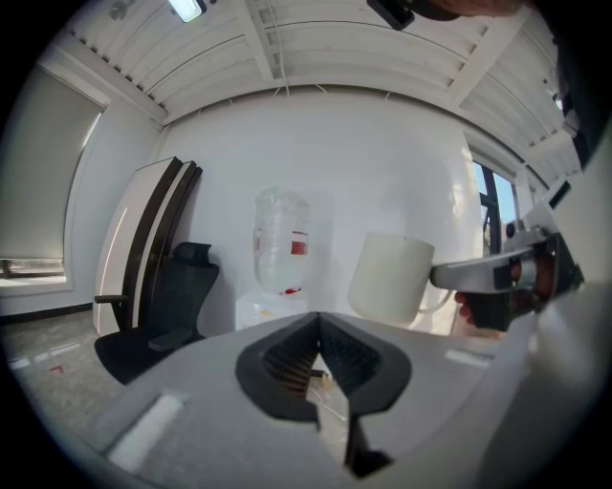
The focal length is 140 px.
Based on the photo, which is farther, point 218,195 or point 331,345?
point 218,195

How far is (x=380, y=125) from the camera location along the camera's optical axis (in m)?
1.006

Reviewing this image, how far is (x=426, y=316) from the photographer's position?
34.11 inches

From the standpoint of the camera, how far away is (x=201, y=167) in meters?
1.146

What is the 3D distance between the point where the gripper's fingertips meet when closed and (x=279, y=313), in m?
0.479

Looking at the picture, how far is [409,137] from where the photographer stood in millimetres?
972

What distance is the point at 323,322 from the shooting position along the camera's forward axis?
0.096 m

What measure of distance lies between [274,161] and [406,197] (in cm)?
106.8

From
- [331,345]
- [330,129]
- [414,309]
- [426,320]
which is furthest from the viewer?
[330,129]

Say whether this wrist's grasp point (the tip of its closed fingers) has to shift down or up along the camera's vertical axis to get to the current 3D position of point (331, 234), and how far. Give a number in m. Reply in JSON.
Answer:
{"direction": "up", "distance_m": 0.114}

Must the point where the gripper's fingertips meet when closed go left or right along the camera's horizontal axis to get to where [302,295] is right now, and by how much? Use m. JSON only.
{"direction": "left", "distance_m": 0.048}

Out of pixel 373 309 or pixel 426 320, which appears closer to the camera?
pixel 373 309

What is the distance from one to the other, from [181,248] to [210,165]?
835 millimetres

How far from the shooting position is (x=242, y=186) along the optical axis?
3.535 ft

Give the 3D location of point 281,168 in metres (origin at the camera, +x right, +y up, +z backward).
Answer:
(-0.233, 0.593, -1.053)

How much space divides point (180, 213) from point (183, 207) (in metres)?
0.060

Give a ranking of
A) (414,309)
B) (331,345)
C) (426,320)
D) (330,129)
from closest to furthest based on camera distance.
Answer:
(331,345), (414,309), (426,320), (330,129)

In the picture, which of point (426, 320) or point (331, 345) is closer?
point (331, 345)

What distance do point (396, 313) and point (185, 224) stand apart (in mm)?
1631

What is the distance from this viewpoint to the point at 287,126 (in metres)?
1.087

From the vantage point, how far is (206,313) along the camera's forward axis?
1047 millimetres

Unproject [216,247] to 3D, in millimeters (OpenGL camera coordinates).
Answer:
(-778, -37, -1065)

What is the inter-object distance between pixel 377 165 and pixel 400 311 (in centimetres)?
116.7

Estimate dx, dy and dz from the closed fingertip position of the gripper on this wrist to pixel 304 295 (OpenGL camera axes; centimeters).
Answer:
(-3.9, -19.8, -55.8)

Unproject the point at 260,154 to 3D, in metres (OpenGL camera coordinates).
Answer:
(-0.433, 0.767, -1.085)

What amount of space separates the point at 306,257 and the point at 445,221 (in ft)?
3.743

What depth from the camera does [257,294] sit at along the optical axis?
60.9cm
